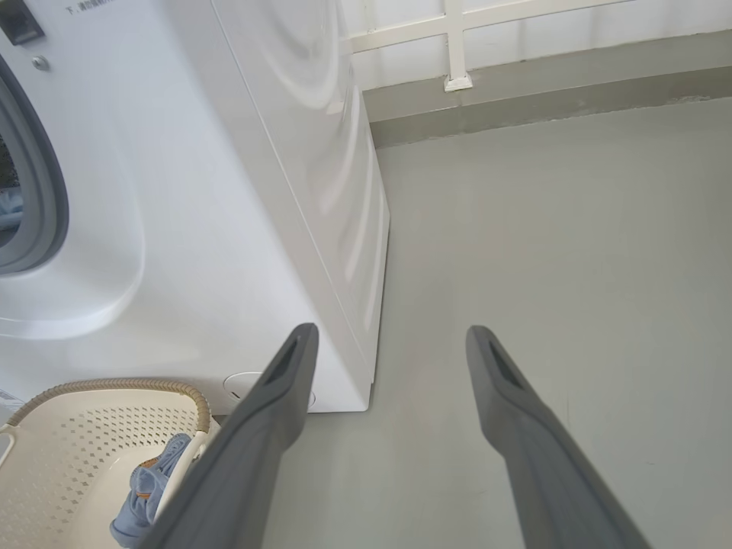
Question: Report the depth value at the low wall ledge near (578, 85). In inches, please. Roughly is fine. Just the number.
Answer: 33

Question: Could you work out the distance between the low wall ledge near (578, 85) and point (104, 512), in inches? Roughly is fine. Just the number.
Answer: 46

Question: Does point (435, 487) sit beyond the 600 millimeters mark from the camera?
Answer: no

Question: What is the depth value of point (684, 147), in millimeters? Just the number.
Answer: 692

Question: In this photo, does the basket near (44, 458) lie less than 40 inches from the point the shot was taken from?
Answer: yes

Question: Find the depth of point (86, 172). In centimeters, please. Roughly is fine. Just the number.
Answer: 26

